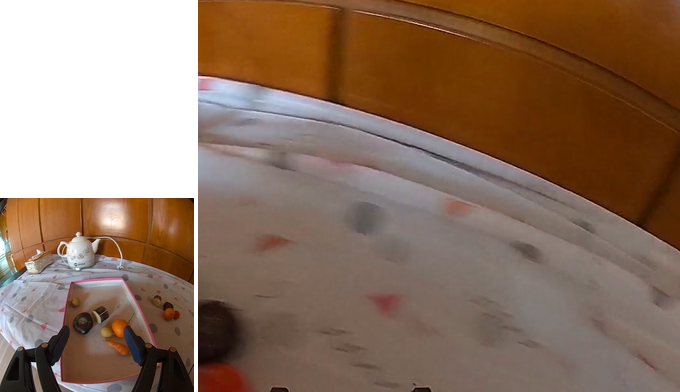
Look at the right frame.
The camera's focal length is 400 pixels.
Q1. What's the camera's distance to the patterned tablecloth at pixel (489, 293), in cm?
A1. The camera is 31 centimetres from the patterned tablecloth at pixel (489, 293).

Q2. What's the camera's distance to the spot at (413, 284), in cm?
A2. The camera is 30 centimetres from the spot at (413, 284).

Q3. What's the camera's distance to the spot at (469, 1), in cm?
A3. The camera is 37 centimetres from the spot at (469, 1).

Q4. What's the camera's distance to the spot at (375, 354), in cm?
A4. The camera is 24 centimetres from the spot at (375, 354).

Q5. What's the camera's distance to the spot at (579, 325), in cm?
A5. The camera is 29 centimetres from the spot at (579, 325).

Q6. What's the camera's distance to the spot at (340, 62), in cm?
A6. The camera is 44 centimetres from the spot at (340, 62).

